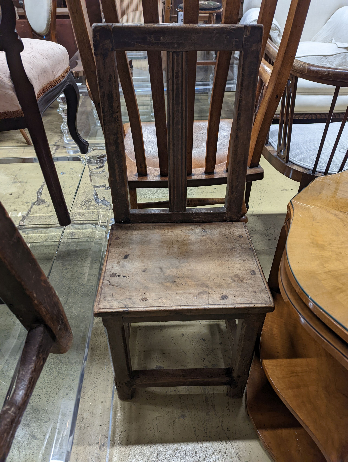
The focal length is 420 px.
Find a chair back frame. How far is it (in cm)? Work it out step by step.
Location: (177, 111)
Edge pixels: (177, 25), (177, 221)
Apparent span = 221 − 25 = 196 px
Real span ≈ 41.0 cm
Distance from the camera = focal length × real span ÷ apparent span = 420 × 41.0 ÷ 196 = 87.9 cm
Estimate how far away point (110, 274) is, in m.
0.878
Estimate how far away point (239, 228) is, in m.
1.008
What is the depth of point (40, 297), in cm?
59.1
